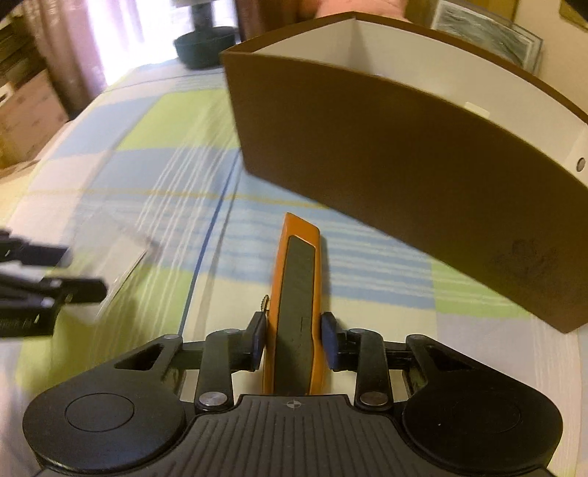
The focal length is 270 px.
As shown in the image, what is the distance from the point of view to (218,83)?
0.359 metres

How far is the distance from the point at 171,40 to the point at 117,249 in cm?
147.0

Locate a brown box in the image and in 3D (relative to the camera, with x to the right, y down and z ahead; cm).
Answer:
[404, 176], at (6.7, -4.6, 15.0)

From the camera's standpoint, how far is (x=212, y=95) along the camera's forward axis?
1.111 ft

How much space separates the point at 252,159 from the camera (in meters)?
0.221

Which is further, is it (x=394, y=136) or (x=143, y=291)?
(x=143, y=291)

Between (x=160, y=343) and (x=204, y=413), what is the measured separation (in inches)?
1.57

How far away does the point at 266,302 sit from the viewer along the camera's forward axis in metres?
0.163

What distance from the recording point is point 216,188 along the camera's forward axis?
9.34 inches

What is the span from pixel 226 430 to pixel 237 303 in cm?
13.5

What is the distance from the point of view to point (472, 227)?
146 millimetres

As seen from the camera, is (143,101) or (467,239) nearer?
(467,239)

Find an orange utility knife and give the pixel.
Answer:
[296, 312]

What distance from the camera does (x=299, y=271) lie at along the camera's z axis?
15.3 cm

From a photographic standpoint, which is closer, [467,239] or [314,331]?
[314,331]

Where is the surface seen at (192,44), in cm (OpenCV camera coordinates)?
(-17.0, -36.2, 34.9)

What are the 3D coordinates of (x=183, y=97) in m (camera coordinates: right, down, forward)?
(-0.164, -0.238, 0.344)

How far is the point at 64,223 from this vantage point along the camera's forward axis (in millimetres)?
224

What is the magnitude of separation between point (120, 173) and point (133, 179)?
0.029 m
